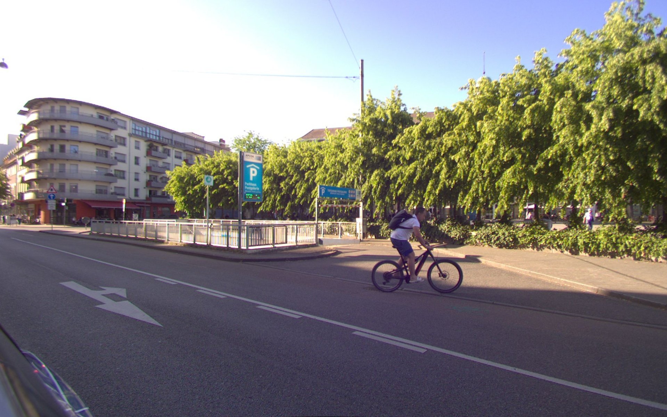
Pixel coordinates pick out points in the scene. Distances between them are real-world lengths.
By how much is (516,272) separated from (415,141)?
8.70 meters

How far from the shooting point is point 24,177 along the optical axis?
177 feet

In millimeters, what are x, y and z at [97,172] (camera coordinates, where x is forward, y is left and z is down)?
(46936, 31326, -4519)

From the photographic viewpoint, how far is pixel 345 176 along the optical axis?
73.2 ft

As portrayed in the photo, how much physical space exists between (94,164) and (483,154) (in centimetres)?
5884

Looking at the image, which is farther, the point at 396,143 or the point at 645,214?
the point at 396,143

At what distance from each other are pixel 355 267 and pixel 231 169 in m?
24.7

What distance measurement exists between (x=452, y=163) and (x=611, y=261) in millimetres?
7047

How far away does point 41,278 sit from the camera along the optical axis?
821 centimetres

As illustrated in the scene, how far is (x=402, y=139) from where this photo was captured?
57.3ft

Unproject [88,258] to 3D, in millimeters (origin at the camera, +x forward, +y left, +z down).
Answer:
(12813, 8884, 1819)

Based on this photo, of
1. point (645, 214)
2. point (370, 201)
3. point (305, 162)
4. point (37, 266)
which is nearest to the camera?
point (37, 266)

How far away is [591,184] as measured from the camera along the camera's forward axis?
11151 mm

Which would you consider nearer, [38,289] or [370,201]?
[38,289]

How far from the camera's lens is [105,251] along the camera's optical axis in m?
15.6

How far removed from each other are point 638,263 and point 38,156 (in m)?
65.7

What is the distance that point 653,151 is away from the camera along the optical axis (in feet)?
32.8

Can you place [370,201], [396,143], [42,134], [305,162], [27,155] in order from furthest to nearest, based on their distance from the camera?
1. [27,155]
2. [42,134]
3. [305,162]
4. [370,201]
5. [396,143]

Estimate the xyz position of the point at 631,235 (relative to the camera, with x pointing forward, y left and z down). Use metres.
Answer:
(12.17, -10.64, 0.96)

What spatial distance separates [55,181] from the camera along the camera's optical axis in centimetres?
5127

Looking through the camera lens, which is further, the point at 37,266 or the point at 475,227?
the point at 475,227

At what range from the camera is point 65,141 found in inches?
1996

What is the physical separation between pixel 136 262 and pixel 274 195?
18093 mm
